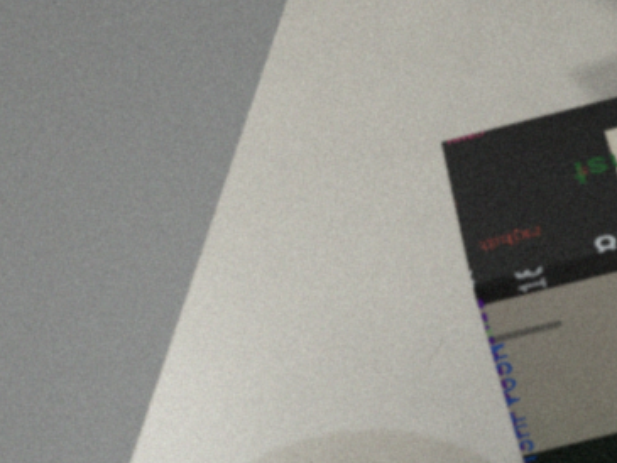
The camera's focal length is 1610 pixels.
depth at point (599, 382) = 465 millimetres
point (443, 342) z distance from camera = 629 millimetres
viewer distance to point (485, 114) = 714 millimetres
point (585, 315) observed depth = 444 millimetres
